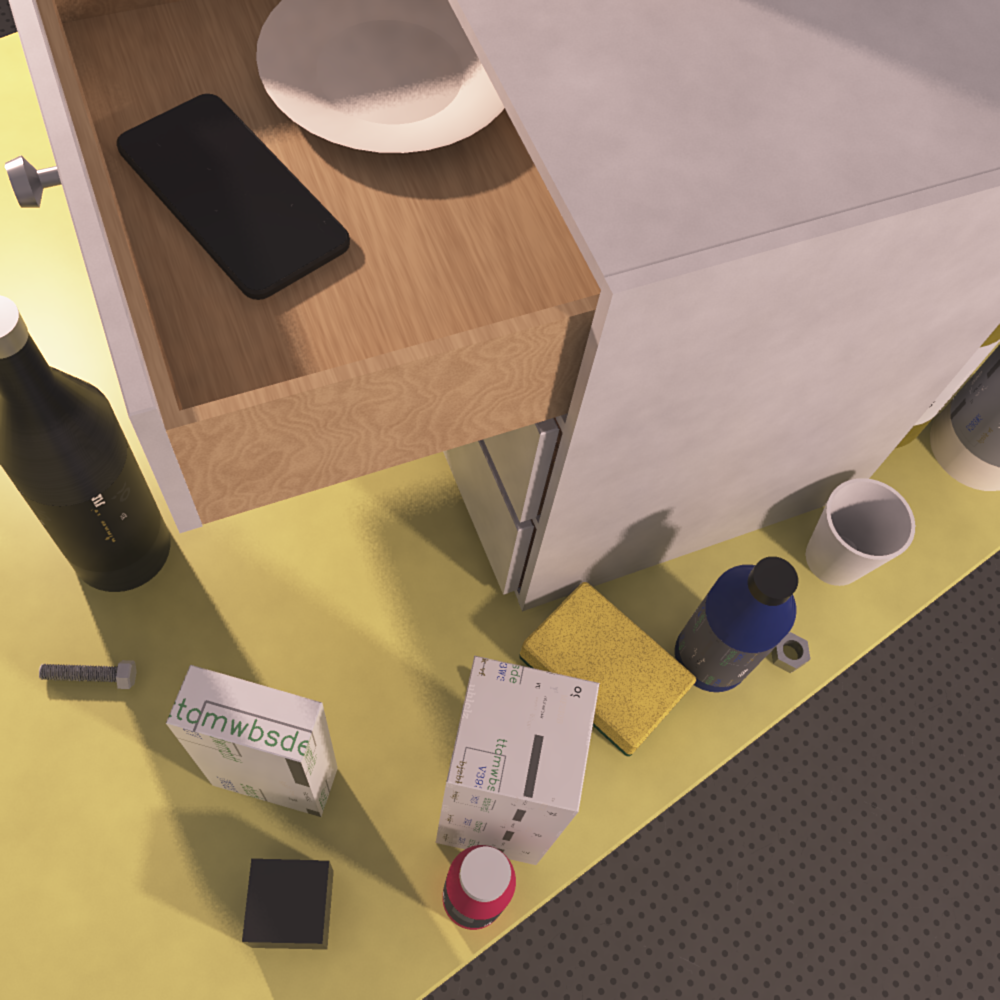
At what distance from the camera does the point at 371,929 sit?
73.1cm

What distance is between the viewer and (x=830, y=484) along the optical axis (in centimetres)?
86.1

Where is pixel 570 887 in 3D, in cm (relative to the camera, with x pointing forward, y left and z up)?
(164.5, -10.8, -59.6)

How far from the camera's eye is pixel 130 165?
2.148ft

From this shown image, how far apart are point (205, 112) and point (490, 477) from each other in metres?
0.30

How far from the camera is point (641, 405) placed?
596mm

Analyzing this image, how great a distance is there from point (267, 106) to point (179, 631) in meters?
0.39

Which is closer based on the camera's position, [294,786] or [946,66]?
[946,66]

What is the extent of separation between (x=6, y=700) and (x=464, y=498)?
0.37 meters

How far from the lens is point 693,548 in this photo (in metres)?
0.87

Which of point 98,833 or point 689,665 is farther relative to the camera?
point 689,665

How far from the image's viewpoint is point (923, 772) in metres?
1.77

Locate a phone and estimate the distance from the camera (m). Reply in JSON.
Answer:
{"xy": [233, 195], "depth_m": 0.644}

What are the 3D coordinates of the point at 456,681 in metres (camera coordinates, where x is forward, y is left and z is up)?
(0.813, 0.033, -0.138)

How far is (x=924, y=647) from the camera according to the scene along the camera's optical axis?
187.3 cm

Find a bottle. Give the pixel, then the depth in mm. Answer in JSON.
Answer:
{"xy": [478, 887], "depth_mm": 632}

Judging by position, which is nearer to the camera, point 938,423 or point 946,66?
point 946,66

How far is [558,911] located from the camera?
1628 millimetres

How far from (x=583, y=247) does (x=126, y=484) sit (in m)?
0.38
